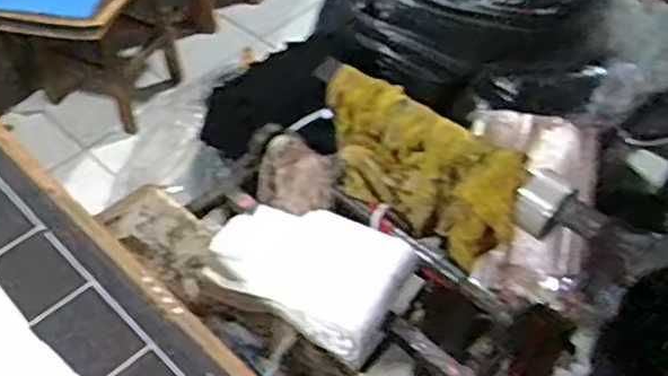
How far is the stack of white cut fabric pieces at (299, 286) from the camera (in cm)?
96.1
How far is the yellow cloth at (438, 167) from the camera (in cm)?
103.0
